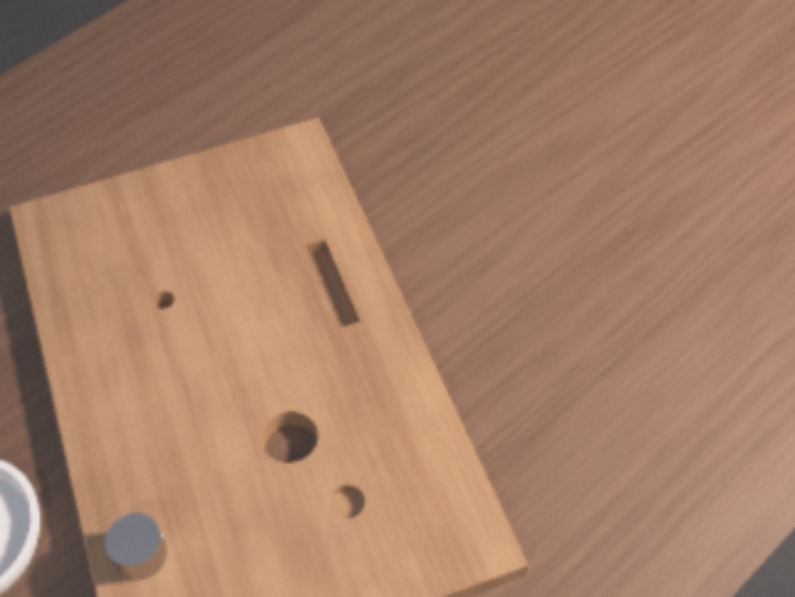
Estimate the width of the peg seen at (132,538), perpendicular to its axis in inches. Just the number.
0.7

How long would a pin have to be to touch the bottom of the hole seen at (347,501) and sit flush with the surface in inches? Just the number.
0.2

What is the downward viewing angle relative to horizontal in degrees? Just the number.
55

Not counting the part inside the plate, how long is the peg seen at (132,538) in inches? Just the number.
0.5

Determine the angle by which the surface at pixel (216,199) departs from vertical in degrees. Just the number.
90

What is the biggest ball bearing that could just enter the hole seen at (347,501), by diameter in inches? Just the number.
0.5

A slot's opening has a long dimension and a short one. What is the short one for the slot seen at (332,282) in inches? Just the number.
0.3

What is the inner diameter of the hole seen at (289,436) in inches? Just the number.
0.8

